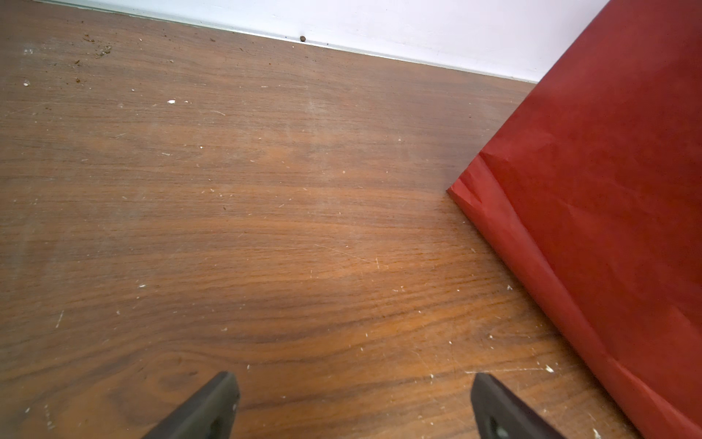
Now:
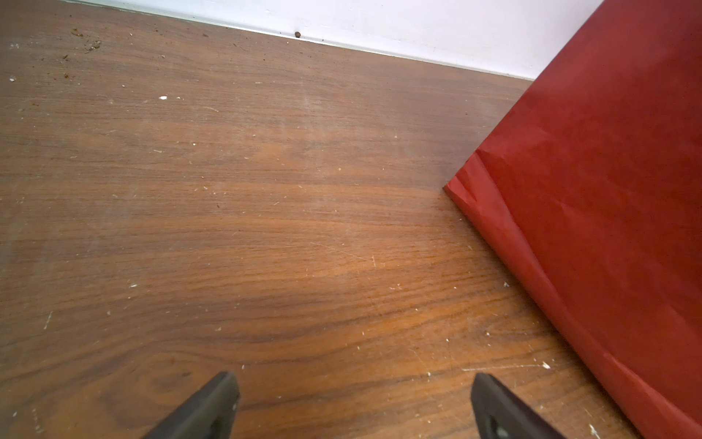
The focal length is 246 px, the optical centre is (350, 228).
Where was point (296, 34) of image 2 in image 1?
[301, 38]
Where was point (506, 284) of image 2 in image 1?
[509, 287]
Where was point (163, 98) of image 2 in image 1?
[172, 102]
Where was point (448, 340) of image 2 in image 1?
[451, 343]
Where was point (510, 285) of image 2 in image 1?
[513, 288]
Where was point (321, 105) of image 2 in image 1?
[326, 109]
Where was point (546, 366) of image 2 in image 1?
[550, 369]
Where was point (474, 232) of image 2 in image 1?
[477, 235]
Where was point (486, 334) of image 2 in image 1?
[489, 336]
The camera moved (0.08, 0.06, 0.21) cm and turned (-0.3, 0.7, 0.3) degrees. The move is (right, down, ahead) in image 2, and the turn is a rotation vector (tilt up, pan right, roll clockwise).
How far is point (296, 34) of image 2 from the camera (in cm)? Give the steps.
Same point in image 1: (301, 38)
Lens distortion: small, but non-square pixels can throw off triangulation
Depth by eye ~ 35.5 cm
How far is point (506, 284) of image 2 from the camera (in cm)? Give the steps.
Same point in image 1: (509, 287)
Lens distortion: small
Without the rotation = (509, 287) rotated by (0.3, -0.7, -0.3) degrees = (505, 284)
Parallax in x = 505 - 506 = -1 px, too small to triangulate
Depth by eye ~ 21.8 cm
